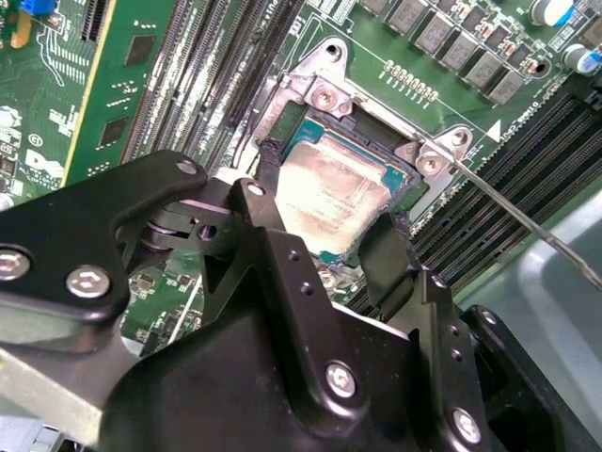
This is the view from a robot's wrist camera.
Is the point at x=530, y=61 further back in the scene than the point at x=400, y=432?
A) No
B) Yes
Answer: B
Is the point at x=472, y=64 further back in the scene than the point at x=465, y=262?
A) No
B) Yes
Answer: A
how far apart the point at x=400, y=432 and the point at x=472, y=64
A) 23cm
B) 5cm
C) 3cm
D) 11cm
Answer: D
